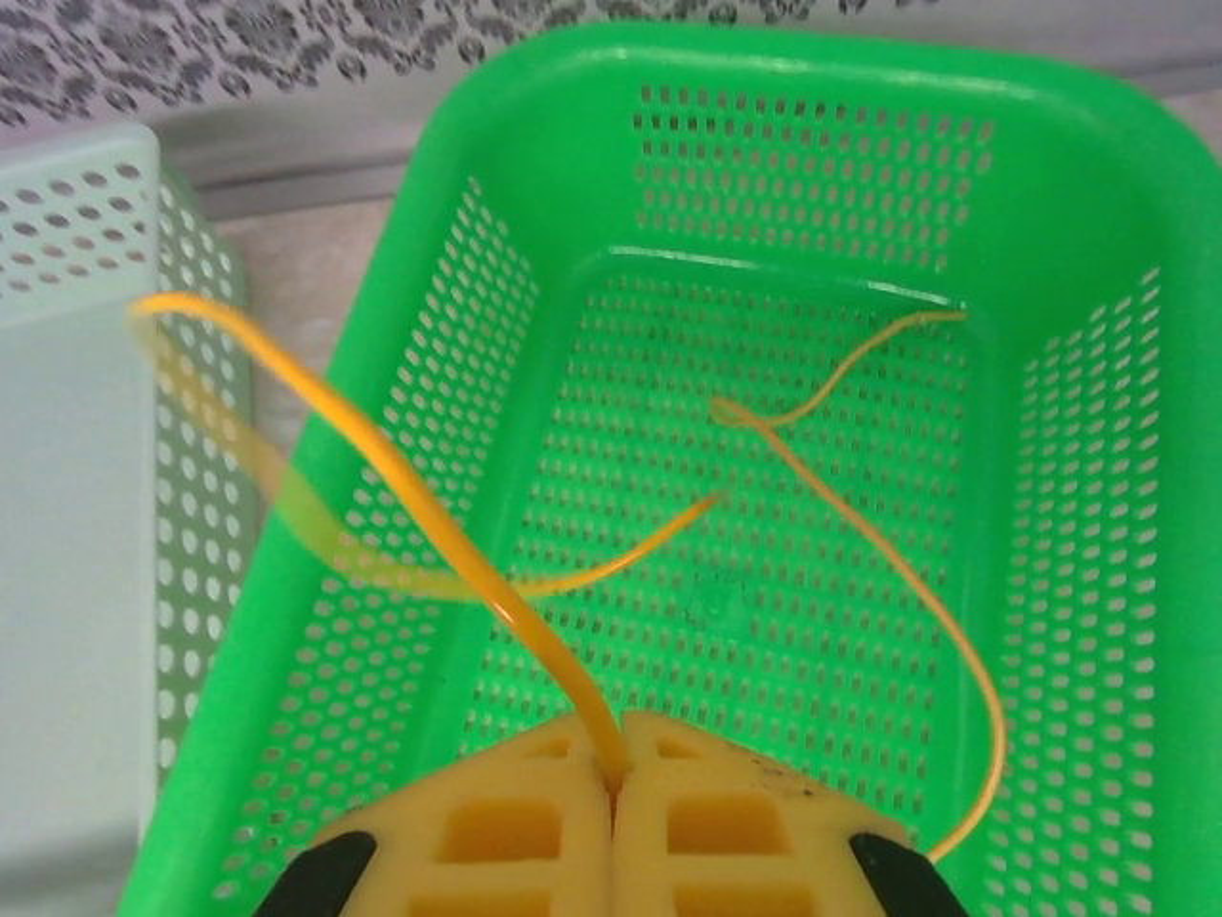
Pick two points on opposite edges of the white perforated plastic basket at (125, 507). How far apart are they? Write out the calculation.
Physical span ≈ 28.7 cm
Edge pixels: (127, 127), (127, 851)
Span in the image = 851 - 127 = 724 px
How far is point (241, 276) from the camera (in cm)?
36.5
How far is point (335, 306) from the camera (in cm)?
36.4
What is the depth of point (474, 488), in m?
0.300
